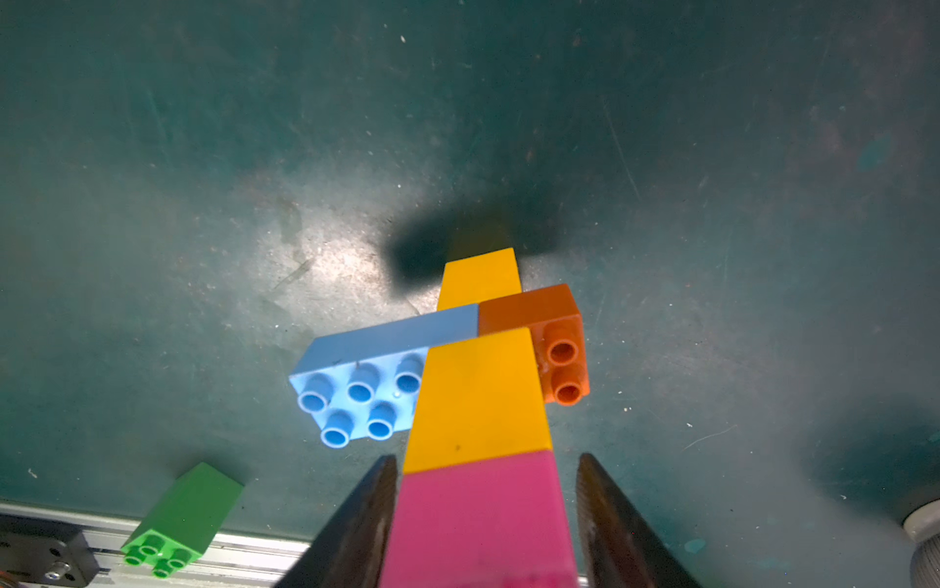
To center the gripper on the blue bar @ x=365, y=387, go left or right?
That's left.
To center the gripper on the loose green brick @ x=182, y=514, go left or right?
That's left.
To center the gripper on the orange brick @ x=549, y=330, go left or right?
That's right.
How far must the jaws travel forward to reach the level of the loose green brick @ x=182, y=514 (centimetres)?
5.4 cm in the pointing direction.
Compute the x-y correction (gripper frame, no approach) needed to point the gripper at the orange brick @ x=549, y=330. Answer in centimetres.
Go 2.1 cm to the right and 3.3 cm up.
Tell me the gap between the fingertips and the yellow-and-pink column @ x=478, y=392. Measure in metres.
About 0.029 m straight-line.
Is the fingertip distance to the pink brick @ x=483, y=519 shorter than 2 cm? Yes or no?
No.
